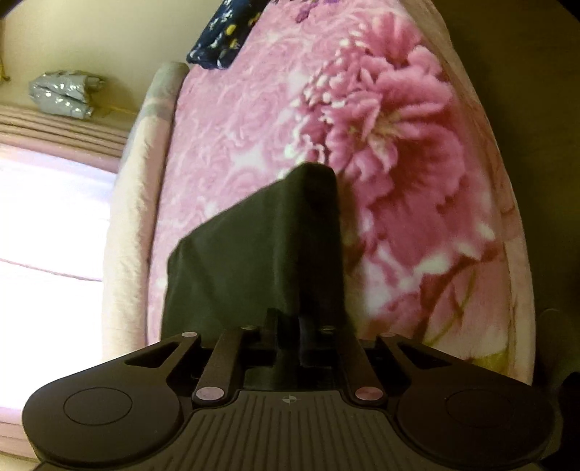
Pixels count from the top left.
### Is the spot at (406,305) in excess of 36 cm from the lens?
No.

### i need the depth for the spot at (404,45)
Around 17.5 cm.

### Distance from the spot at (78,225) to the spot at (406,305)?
Around 208.5 cm.

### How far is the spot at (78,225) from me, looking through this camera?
Around 148.9 cm.

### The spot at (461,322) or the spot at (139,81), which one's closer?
The spot at (461,322).

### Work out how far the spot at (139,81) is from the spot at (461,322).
Around 246.0 cm.

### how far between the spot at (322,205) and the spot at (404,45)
Around 17.6 cm.

